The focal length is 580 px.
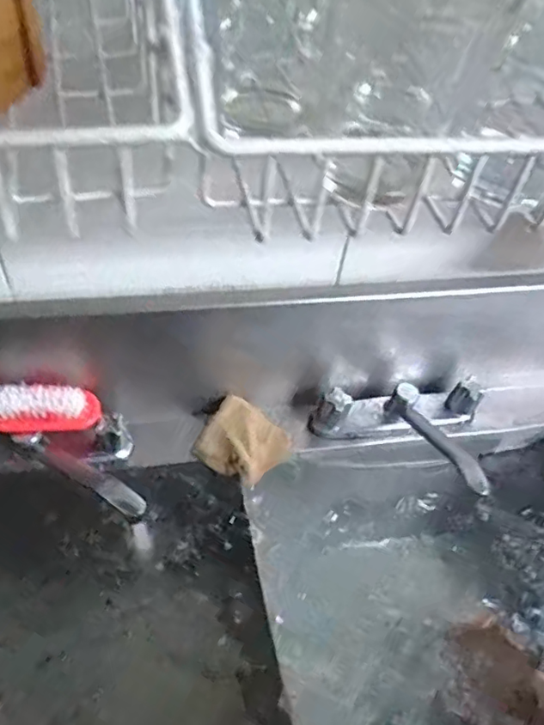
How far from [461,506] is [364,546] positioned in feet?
0.603

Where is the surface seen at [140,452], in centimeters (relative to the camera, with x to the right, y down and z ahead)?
(-18.2, 12.6, 77.9)

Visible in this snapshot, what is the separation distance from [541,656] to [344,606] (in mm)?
270

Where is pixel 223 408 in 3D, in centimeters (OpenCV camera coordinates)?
(-6.7, 6.6, 78.7)

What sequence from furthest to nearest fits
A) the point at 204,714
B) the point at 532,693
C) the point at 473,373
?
the point at 473,373 → the point at 532,693 → the point at 204,714

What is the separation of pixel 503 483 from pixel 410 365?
0.772ft

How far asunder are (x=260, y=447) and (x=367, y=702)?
1.121ft

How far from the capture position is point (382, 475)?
858 millimetres

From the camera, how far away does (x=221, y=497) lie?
2.408ft

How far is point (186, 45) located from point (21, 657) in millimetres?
573

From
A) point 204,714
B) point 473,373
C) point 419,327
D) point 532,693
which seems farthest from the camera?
point 473,373

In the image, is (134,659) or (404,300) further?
(404,300)

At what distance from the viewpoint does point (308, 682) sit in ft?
1.991

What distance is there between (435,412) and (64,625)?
584 mm

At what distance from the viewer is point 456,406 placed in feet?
2.926

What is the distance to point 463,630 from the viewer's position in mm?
721

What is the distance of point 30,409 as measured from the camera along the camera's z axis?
678 millimetres

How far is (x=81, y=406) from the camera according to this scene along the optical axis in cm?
70.7

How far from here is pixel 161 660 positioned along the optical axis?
0.589 meters

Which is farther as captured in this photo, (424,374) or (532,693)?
(424,374)

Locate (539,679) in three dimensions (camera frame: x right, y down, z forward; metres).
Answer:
(0.330, 0.393, 0.681)

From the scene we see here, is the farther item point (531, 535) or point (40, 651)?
point (531, 535)

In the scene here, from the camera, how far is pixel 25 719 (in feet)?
1.680
